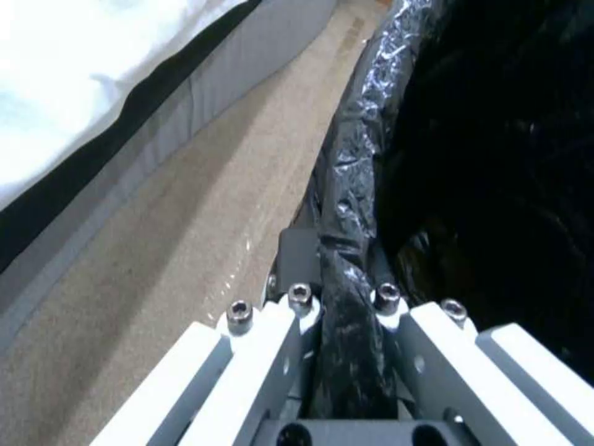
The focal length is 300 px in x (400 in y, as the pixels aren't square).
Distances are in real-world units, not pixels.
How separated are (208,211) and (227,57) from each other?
281 millimetres

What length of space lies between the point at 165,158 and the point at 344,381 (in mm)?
680

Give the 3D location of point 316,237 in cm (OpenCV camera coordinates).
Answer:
(0.7, 0.4, 11.2)

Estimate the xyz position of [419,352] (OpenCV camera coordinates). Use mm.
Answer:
(34, 27, 83)

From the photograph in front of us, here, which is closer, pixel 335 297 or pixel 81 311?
pixel 335 297

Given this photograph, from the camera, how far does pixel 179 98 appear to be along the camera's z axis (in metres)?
0.625

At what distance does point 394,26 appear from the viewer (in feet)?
0.444

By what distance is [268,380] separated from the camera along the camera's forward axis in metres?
0.073

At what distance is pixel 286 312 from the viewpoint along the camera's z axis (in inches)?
3.53

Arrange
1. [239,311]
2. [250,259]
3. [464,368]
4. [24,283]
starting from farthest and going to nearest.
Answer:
[250,259]
[24,283]
[239,311]
[464,368]

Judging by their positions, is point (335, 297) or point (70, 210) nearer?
point (335, 297)

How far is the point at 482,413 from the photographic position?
61 millimetres

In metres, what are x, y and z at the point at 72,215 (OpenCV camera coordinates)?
(-0.371, -0.007, 0.496)

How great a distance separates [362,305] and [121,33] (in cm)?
33.0

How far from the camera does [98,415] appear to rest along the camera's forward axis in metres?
0.435

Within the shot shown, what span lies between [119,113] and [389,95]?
1.097ft

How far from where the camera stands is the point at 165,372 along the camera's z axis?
7.2cm

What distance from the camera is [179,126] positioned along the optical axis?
66.7 centimetres

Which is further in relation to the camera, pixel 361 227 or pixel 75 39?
pixel 75 39

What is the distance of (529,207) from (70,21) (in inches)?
15.00

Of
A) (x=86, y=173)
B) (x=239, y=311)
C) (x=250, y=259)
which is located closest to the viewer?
(x=239, y=311)

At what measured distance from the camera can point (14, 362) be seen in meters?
0.446
